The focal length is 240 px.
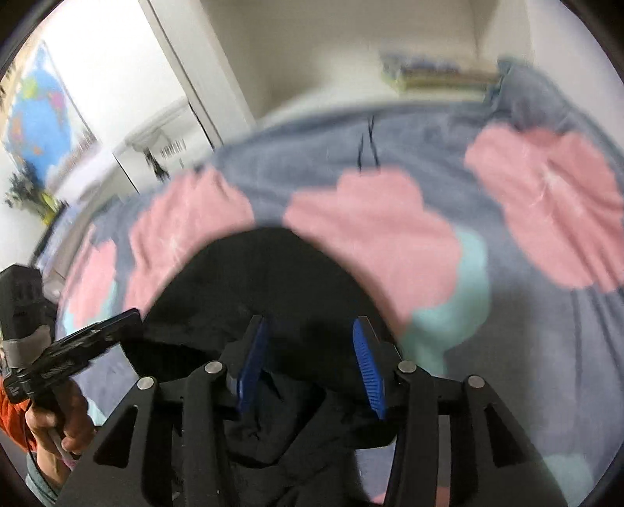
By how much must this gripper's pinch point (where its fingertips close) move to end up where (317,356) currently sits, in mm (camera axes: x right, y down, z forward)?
(3, 37, 40)

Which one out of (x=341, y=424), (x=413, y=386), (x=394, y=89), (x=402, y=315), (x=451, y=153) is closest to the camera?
(x=413, y=386)

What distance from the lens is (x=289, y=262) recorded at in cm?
22.6

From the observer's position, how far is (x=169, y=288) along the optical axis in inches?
9.22

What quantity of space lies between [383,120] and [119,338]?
433 millimetres

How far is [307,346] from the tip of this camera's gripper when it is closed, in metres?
0.06

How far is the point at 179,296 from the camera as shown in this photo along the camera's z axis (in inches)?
8.91

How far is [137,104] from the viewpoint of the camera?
18.31 inches

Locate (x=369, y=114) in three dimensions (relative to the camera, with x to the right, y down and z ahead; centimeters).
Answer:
(9.1, -23.0, 32.5)

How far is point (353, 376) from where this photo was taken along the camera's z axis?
0.15m

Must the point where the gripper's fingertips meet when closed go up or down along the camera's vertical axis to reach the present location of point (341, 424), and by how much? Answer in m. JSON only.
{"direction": "down", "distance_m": 0.079}

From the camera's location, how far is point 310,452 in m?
0.12

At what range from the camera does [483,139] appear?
0.24 metres

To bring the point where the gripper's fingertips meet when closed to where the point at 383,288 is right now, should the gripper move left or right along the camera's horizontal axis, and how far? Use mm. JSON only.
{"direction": "right", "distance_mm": 59}

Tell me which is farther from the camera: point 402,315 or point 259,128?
point 259,128

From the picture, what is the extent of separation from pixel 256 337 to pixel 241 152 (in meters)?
0.36

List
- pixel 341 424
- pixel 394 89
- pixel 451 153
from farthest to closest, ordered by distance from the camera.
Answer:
1. pixel 394 89
2. pixel 451 153
3. pixel 341 424

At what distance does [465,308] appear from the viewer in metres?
0.16

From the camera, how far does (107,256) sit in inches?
15.35

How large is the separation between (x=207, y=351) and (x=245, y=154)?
12.33 inches

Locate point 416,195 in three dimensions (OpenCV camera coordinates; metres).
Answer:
(0.115, -0.069, 0.239)

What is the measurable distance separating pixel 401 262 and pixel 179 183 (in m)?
0.39

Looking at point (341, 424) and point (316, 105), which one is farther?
point (316, 105)

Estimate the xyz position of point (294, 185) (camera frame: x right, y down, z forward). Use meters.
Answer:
(-0.023, -0.094, 0.298)

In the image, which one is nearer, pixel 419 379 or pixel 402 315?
pixel 419 379

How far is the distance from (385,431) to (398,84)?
0.52 metres

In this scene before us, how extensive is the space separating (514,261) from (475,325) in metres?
0.08
